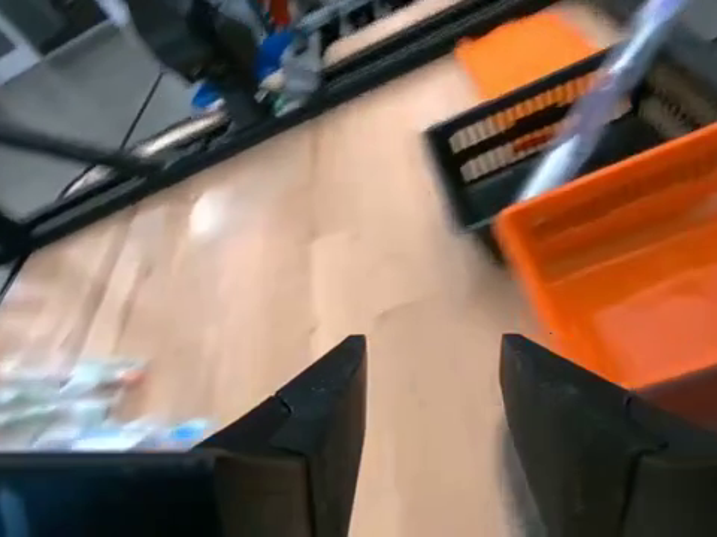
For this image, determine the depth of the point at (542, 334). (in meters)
around 0.253m
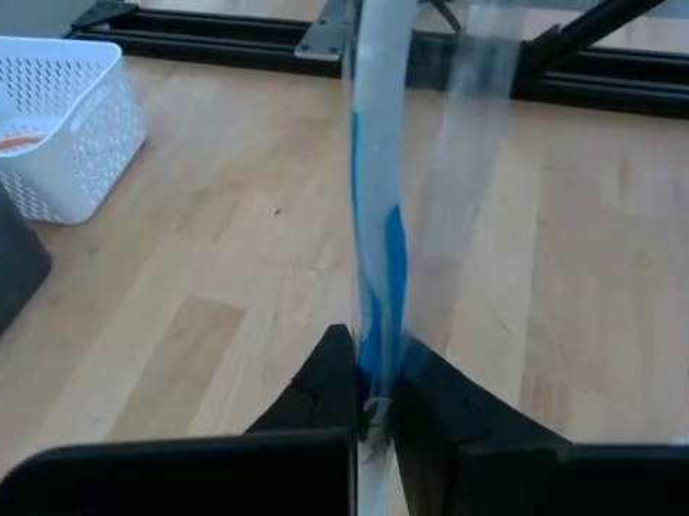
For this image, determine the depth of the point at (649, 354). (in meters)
around 0.291m
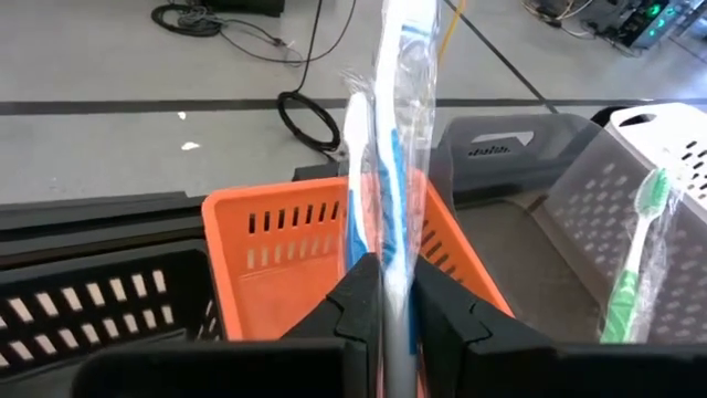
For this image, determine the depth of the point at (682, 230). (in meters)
around 0.208m
